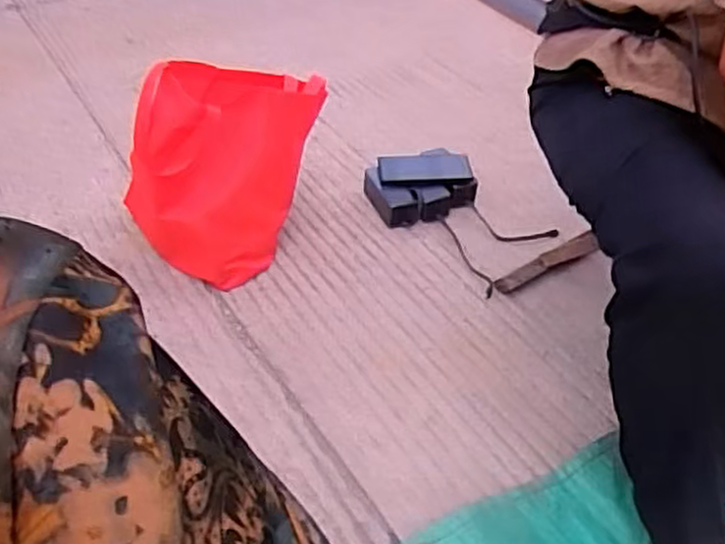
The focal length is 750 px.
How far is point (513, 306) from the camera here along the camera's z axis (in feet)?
4.014

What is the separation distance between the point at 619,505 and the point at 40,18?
6.362 ft

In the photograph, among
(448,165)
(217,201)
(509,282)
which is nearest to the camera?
(217,201)

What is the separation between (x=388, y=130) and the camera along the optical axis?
1.622 metres

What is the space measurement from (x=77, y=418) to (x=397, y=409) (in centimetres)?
90.8

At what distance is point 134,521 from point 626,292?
0.626 meters

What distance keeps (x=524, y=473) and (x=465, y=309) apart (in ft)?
1.025

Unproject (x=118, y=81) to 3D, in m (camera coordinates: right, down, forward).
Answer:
(-0.623, -0.484, 1.883)

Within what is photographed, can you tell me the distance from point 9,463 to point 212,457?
5.9 centimetres

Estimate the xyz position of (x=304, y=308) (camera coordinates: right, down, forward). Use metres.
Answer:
(-0.093, 0.059, 1.195)

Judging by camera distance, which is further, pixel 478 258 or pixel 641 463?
pixel 478 258

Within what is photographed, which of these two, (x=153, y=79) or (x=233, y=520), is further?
(x=153, y=79)

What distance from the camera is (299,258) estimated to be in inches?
50.52

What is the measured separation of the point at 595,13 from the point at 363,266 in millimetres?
554

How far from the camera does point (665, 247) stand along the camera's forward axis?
0.687 metres

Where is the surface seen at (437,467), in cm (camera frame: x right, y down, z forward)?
(9.6, 25.4, 98.4)

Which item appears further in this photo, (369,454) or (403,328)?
(403,328)

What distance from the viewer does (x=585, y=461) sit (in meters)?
0.982

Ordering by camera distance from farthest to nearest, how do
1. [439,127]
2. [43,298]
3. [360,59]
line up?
[360,59], [439,127], [43,298]

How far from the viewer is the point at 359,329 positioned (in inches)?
45.87

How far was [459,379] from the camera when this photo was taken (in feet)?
3.642

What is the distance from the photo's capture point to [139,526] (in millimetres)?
165

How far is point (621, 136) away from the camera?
815 millimetres
